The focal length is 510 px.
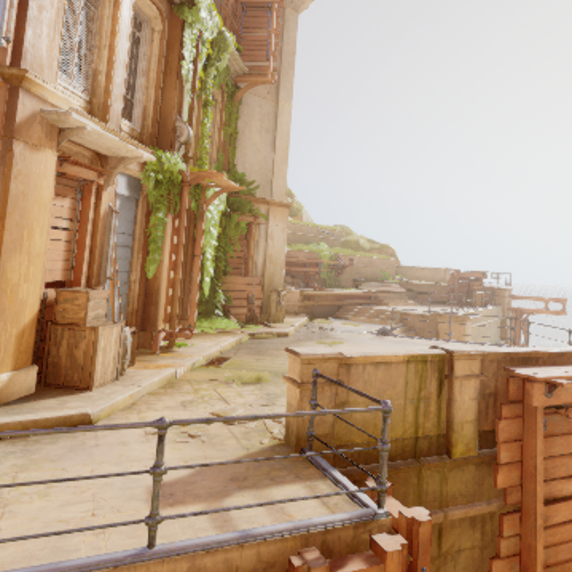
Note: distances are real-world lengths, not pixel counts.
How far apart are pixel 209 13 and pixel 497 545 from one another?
43.8ft

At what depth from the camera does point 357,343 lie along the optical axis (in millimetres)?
16283

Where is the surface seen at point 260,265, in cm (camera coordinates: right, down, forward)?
(-86, -89, 1904)

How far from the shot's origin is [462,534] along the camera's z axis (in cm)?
760

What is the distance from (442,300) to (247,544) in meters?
28.1

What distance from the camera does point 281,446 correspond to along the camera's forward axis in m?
6.78

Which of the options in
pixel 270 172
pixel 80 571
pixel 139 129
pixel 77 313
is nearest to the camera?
pixel 80 571

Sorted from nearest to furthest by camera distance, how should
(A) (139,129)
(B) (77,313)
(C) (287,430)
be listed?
(C) (287,430)
(B) (77,313)
(A) (139,129)

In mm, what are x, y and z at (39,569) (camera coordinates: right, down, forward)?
(-1684, 1920, 4051)

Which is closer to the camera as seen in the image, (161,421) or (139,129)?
(161,421)

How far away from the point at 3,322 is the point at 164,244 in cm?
558

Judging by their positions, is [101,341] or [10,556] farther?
[101,341]

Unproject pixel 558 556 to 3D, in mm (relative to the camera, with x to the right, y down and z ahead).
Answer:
(4220, 4085, 8098)

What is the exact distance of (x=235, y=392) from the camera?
9395 millimetres

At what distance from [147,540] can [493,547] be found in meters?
5.57

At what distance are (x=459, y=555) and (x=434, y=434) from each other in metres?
1.71

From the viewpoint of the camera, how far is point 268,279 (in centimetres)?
1921

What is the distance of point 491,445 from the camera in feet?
25.7

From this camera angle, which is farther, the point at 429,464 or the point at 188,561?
the point at 429,464

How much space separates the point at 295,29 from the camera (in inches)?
757

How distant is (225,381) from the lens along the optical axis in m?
10.2

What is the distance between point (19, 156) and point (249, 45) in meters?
12.6

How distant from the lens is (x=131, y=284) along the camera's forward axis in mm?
12223
